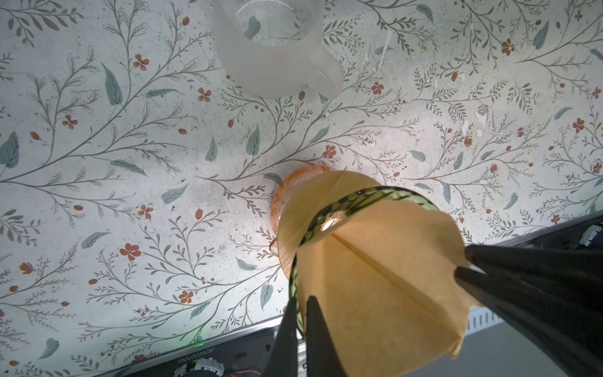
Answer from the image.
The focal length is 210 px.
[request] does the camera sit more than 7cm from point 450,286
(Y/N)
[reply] Y
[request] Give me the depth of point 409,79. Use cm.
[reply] 25.3
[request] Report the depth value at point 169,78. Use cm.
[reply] 21.3
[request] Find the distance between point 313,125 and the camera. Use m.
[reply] 0.244
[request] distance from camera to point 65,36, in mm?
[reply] 194
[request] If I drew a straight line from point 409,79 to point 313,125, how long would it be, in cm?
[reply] 12.7
